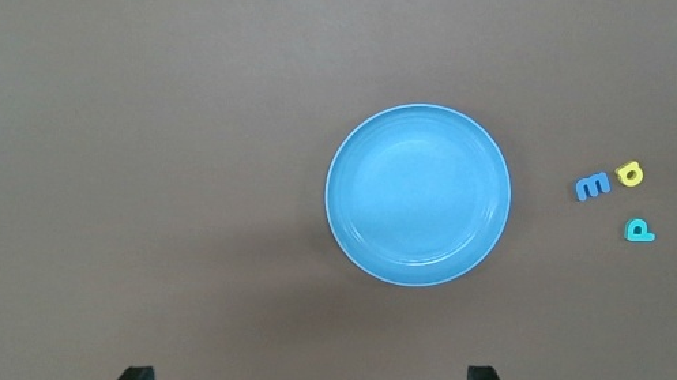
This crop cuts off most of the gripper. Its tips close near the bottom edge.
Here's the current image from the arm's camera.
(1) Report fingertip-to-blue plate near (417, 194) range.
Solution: Around 426 mm, I'd say.
